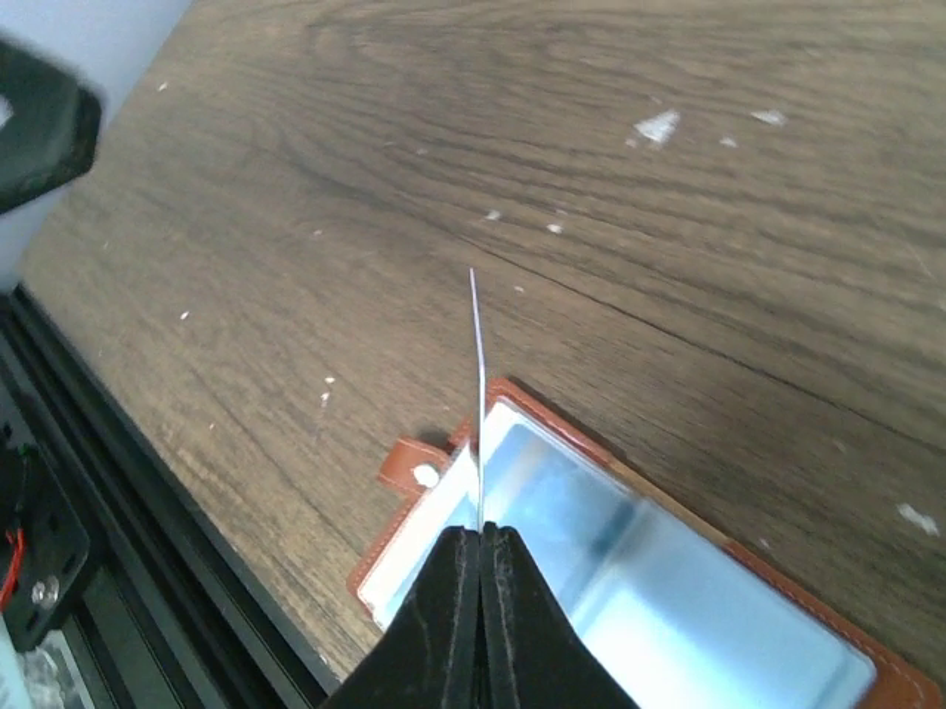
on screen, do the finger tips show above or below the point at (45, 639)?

above

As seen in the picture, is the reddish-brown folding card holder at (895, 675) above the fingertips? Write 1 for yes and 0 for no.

0

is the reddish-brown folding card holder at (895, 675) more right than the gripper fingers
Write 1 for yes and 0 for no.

1

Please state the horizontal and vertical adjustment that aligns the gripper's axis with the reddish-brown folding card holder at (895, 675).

right 105 mm and down 63 mm

